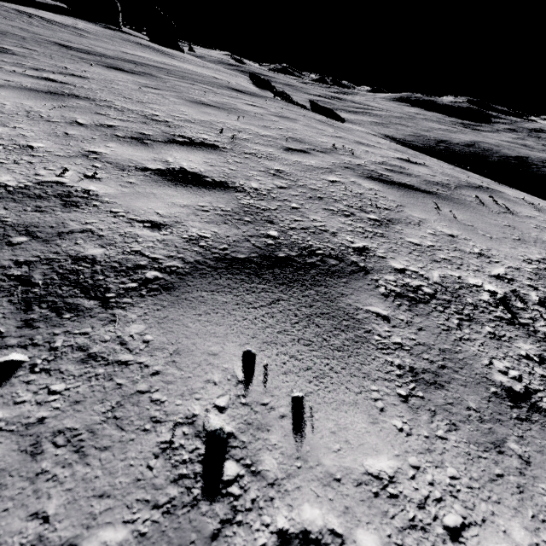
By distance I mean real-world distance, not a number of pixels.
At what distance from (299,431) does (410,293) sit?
93 centimetres

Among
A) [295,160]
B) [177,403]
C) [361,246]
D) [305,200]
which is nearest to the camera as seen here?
[177,403]

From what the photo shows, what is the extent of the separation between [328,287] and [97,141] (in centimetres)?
230

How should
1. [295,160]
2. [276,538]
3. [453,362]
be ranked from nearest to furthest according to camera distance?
[276,538], [453,362], [295,160]

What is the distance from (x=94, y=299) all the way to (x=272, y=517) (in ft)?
2.68

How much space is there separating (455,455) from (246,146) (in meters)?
3.23

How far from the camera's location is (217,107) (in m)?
5.27

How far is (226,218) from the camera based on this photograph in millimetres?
1599

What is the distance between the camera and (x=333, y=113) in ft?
41.5

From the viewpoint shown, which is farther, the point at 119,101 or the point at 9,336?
the point at 119,101

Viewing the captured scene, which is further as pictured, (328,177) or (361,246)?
(328,177)

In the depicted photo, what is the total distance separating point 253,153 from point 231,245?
6.41 ft

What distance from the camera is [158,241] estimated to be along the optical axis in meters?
1.28

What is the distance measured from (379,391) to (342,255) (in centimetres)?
81

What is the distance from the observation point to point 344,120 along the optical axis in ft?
42.3

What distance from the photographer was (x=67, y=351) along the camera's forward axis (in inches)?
30.0

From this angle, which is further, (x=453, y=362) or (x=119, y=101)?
(x=119, y=101)

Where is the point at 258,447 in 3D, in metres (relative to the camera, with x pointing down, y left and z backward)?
(0.42, 0.03, -0.66)

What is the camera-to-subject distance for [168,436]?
25.3 inches

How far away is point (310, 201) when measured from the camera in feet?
6.91

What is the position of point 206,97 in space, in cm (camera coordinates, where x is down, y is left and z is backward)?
(-391, 149, -609)

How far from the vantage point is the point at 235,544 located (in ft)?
1.70

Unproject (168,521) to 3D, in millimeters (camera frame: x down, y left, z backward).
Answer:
(479, 201, -526)
